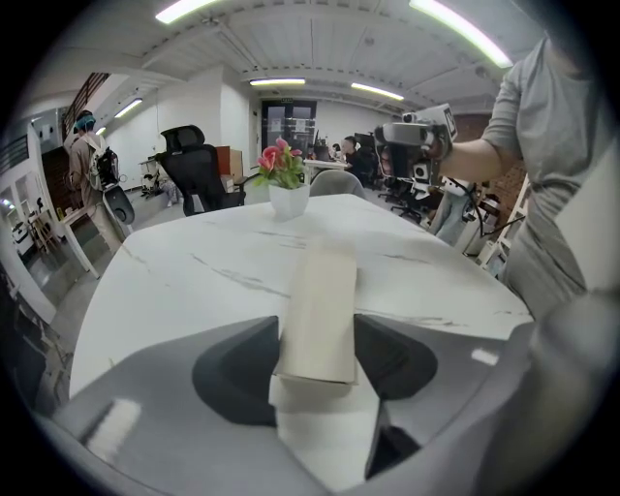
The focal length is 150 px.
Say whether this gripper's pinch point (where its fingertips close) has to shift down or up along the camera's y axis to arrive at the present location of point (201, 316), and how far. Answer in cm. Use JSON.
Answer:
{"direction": "down", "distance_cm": 2.3}

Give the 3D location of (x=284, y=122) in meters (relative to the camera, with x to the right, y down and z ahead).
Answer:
(-0.969, -4.204, 4.021)

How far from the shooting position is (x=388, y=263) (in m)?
0.223

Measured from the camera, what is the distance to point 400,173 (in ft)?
0.778

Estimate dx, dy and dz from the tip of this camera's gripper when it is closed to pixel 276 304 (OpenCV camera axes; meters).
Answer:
(-0.048, 0.012, 0.041)

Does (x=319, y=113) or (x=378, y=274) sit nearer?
(x=378, y=274)

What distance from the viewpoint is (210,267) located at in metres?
0.183

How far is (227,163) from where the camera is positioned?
104.99 inches

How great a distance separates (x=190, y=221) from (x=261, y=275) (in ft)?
0.847

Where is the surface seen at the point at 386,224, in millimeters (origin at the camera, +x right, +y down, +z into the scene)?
(189, -56, 349)

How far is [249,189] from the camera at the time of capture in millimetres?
3271

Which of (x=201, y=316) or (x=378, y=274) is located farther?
(x=378, y=274)

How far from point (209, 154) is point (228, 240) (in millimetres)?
978

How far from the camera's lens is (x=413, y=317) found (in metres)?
0.143

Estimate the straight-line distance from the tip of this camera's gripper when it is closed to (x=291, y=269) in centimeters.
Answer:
9.7

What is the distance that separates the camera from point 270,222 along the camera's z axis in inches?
11.89

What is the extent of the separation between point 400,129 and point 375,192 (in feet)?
14.890

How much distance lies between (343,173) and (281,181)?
0.692 meters

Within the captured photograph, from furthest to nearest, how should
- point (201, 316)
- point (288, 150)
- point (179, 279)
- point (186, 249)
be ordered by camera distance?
1. point (288, 150)
2. point (186, 249)
3. point (179, 279)
4. point (201, 316)

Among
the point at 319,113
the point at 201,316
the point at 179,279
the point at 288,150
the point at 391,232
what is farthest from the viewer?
the point at 319,113

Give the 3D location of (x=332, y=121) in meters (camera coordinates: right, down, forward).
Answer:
(0.665, -4.165, 3.962)

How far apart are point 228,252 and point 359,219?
30.2 centimetres

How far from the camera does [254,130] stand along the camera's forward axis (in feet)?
12.432

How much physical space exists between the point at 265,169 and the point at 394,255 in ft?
0.971

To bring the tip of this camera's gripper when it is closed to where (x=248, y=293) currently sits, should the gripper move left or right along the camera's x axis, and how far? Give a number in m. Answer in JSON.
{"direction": "left", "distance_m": 0.084}

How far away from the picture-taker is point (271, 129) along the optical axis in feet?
13.563

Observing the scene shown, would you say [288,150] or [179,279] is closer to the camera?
[179,279]
